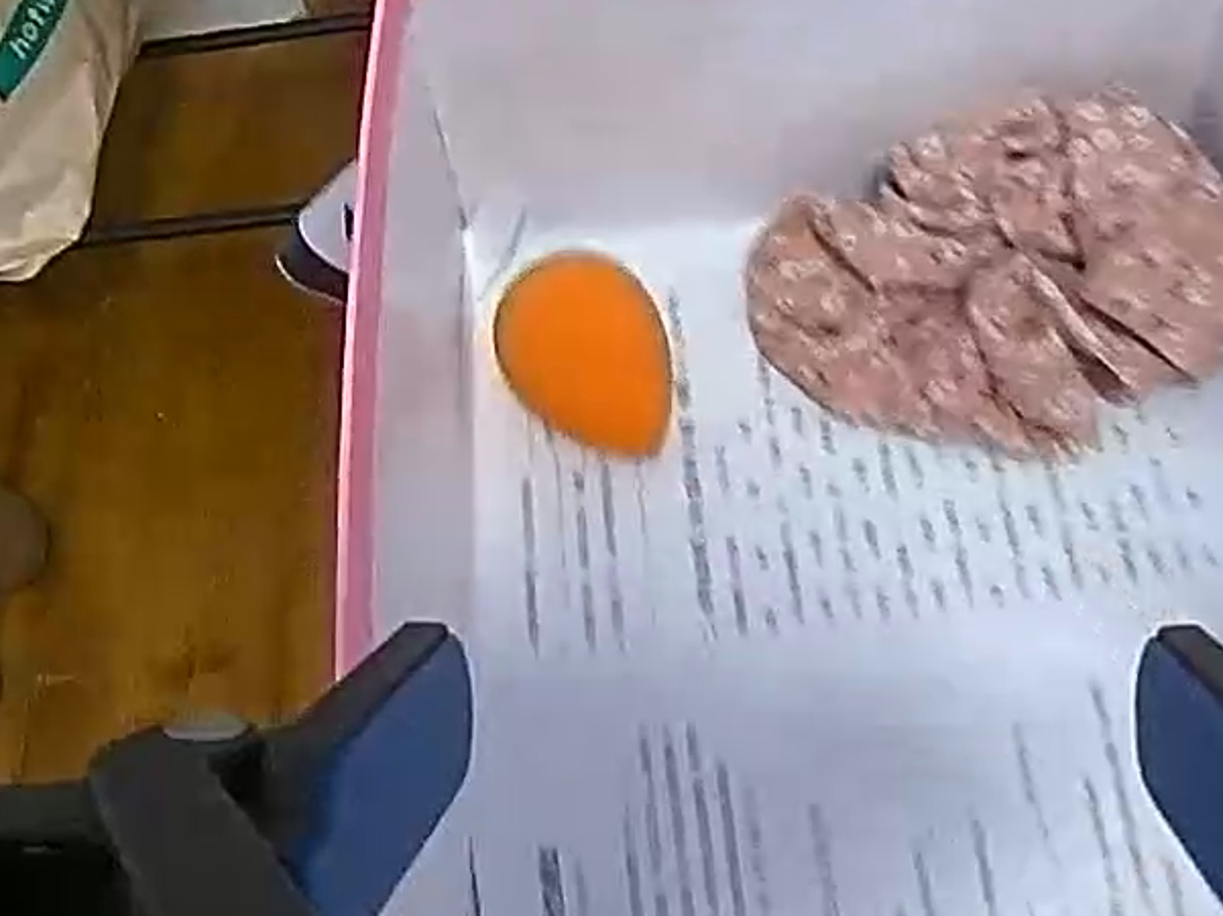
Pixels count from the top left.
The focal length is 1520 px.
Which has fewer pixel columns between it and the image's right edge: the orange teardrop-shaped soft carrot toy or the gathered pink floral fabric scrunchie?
the gathered pink floral fabric scrunchie
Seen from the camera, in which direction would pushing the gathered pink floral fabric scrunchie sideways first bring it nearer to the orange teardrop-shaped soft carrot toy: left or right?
left
